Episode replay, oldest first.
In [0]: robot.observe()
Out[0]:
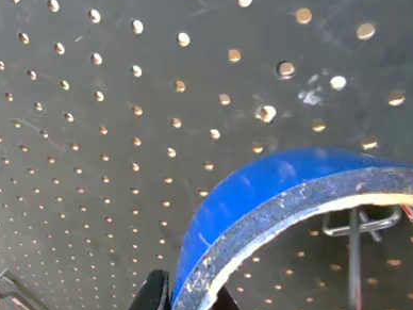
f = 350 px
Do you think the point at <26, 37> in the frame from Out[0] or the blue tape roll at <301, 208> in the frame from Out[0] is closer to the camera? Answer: the blue tape roll at <301, 208> in the frame from Out[0]
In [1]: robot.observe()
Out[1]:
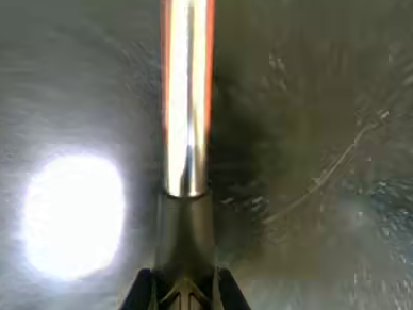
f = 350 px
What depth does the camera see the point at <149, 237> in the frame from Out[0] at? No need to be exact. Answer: 22 centimeters
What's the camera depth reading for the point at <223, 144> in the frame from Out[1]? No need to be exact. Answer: 11 centimeters
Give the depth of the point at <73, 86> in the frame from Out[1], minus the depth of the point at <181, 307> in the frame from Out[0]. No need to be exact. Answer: 3 centimeters
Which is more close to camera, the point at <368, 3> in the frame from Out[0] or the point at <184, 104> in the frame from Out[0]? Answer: the point at <368, 3> in the frame from Out[0]
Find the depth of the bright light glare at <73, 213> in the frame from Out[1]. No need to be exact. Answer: 11 centimeters
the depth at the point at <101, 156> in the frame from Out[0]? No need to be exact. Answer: 20 centimeters
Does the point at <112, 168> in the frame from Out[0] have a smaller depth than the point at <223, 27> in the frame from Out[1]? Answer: no
